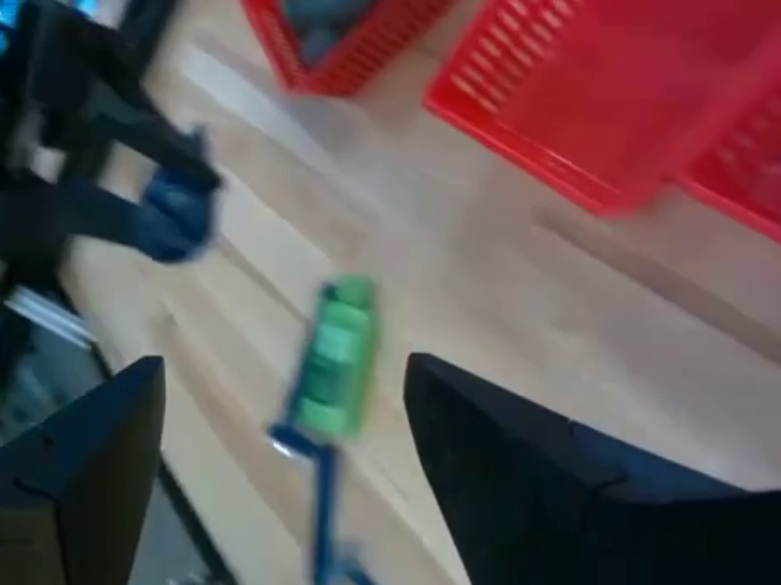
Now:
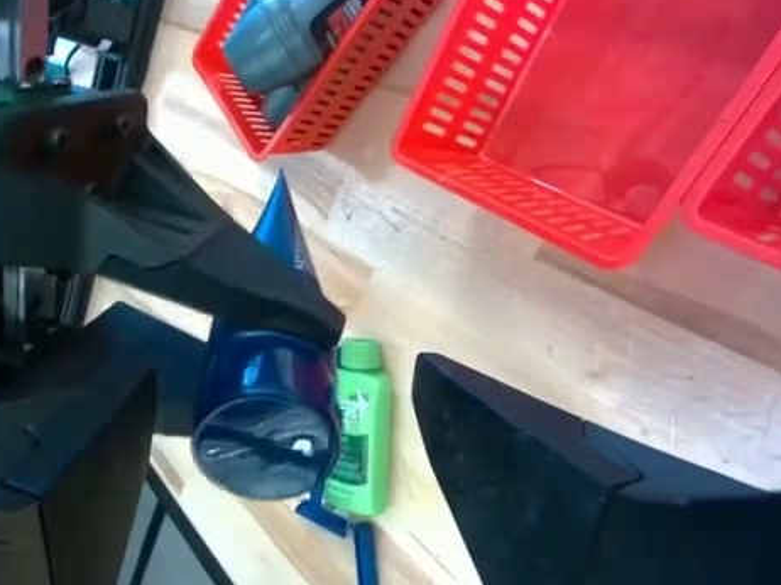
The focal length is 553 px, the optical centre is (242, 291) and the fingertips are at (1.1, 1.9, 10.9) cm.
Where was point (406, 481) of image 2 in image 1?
[376, 410]
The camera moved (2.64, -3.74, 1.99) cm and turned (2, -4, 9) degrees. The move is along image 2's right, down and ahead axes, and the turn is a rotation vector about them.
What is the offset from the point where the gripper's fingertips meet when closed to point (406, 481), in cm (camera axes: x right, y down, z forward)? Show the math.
Match in image 1: (376, 410)
Lens distortion: small
Without the rotation = (376, 410) rotated by (-2, 4, -9) degrees = (438, 407)
Disparity in y = 407 - 481 = -74 px
Pixels from centre = 407 - 291 = 116 px
Depth = (focal length * move down - pixels from centre * move ahead) / disparity = (553 * (-3.74) - 116 * 1.99) / (-74) = (-2068.22 - 230.84) / (-74) = -2299.06 / (-74) = 31.1 cm
Right of the camera = (x - centre x) * depth / focal length = (406 - 242) * 31.1 / 553 = 9.2 cm
Down from the camera = (y - centre y) * depth / focal length = (481 - 291) * 31.1 / 553 = 10.7 cm
Offset = (right, down, depth) - fingertips = (9.2, 10.7, 31.1) - (1.1, 1.9, 10.9) = (8.1, 8.8, 20.2) cm
Between the fingers? no
